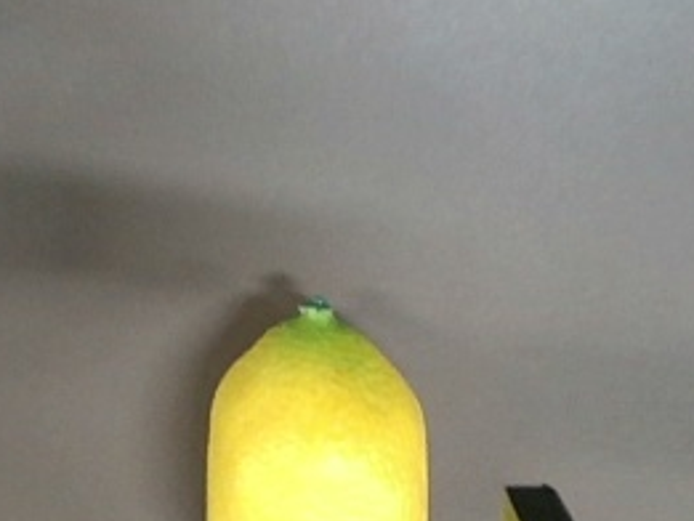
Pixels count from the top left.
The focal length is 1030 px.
| closer one (the lemon at pixel 317,482, the spot at pixel 567,110) | the lemon at pixel 317,482 |
| distance from camera to the spot at pixel 448,338 | 301 millimeters |
| camera range to the spot at pixel 243,402 | 256 millimeters |
| the spot at pixel 567,110 to the lemon at pixel 317,482 dist | 119 millimeters |
| camera-to-spot at pixel 102,54 distance | 265 millimeters |
